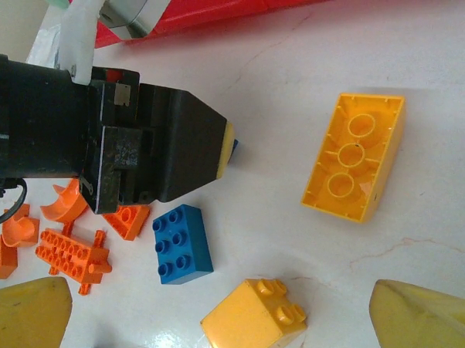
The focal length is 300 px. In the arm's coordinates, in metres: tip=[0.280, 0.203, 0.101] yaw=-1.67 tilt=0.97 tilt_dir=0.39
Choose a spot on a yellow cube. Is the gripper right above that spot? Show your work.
Yellow cube: at (252, 325)
Going straight down, the gripper lands at: (315, 294)
Error right in the image ≈ -0.022 m
Error up in the image ≈ -0.014 m
Image right, in the arm's axes = (cos(yaw), sin(yaw)) = (cos(-1.67), sin(-1.67)) = (-0.099, -0.995)
Image up, in the arm's axes = (-sin(yaw), cos(yaw)) = (0.995, -0.099)
Move = error right × image right + error up × image up = -0.022 × (-0.099, -0.995) + (-0.014) × (0.995, -0.099) = (-0.012, 0.023) m
Target = tip + move = (0.280, 0.203) + (-0.012, 0.023) = (0.268, 0.226) m
Distance to move = √((-0.012)² + 0.023²) = 0.026 m
Lined up (within 0.02 m)? 0.026 ≥ 0.02, so no
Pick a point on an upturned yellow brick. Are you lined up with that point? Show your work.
Upturned yellow brick: at (354, 157)
Going straight down, the gripper lands at: (315, 294)
Error right in the image ≈ 0.034 m
Error up in the image ≈ 0.066 m
Image right, in the arm's axes = (cos(yaw), sin(yaw)) = (cos(-1.67), sin(-1.67)) = (-0.099, -0.995)
Image up, in the arm's axes = (-sin(yaw), cos(yaw)) = (0.995, -0.099)
Move = error right × image right + error up × image up = 0.034 × (-0.099, -0.995) + 0.066 × (0.995, -0.099) = (0.062, -0.040) m
Target = tip + move = (0.280, 0.203) + (0.062, -0.040) = (0.342, 0.163) m
Distance to move = √(0.062² + (-0.040)²) = 0.074 m
Lined up (within 0.02 m)? 0.074 ≥ 0.02, so no
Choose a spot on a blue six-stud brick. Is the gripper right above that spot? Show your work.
Blue six-stud brick: at (181, 243)
Going straight down, the gripper lands at: (315, 294)
Error right in the image ≈ -0.078 m
Error up in the image ≈ 0.031 m
Image right, in the arm's axes = (cos(yaw), sin(yaw)) = (cos(-1.67), sin(-1.67)) = (-0.099, -0.995)
Image up, in the arm's axes = (-sin(yaw), cos(yaw)) = (0.995, -0.099)
Move = error right × image right + error up × image up = -0.078 × (-0.099, -0.995) + 0.031 × (0.995, -0.099) = (0.039, 0.075) m
Target = tip + move = (0.280, 0.203) + (0.039, 0.075) = (0.319, 0.278) m
Distance to move = √(0.039² + 0.075²) = 0.085 m
Lined up (within 0.02 m)? 0.085 ≥ 0.02, so no
